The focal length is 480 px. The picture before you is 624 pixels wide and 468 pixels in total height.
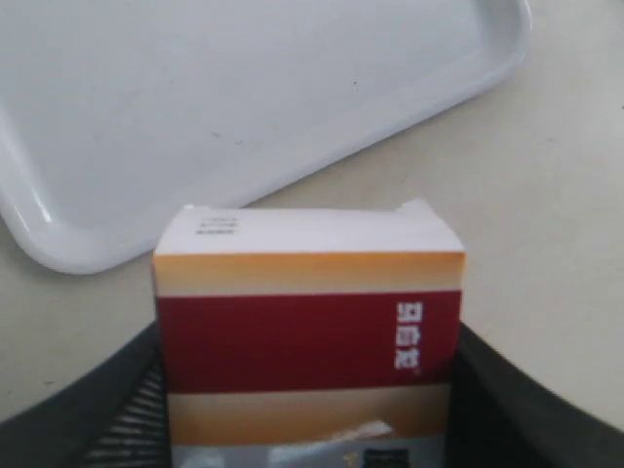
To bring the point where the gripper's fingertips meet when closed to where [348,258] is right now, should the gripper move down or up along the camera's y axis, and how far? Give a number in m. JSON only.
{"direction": "up", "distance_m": 0.023}

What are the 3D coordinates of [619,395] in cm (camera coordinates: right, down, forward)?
(16.5, 9.8, 25.9)

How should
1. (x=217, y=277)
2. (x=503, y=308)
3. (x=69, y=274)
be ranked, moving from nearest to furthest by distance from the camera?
(x=217, y=277), (x=69, y=274), (x=503, y=308)

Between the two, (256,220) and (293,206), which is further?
(293,206)

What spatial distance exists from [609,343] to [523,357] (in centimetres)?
4.9

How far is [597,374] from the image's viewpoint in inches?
10.10

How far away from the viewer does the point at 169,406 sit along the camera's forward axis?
0.313ft

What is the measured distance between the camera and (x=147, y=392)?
0.084 metres

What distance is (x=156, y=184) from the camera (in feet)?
0.732

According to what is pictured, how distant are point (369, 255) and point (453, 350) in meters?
0.027

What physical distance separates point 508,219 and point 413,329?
176 mm

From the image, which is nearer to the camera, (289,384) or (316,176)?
(289,384)

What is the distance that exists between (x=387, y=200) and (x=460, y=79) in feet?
0.225

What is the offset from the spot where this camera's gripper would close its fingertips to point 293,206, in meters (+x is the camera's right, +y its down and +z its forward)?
(-0.010, -0.035, 0.113)

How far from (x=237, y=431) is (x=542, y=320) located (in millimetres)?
208

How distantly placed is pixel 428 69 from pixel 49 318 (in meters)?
0.214

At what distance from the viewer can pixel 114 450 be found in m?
0.070

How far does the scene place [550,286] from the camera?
0.824 ft

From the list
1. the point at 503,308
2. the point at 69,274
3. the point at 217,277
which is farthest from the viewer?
the point at 503,308

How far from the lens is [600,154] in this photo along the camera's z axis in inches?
9.91

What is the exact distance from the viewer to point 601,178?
252mm

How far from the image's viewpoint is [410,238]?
3.69 inches

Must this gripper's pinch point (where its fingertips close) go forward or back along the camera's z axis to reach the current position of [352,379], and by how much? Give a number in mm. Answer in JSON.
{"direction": "back", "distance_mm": 26}

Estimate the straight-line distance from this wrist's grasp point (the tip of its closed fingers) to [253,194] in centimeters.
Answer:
11.5

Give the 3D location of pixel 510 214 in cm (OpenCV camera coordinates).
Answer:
(10.2, 0.1, 24.7)

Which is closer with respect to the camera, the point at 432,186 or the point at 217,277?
the point at 217,277

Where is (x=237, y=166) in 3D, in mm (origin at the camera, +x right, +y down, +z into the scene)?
(-34, -22, 227)
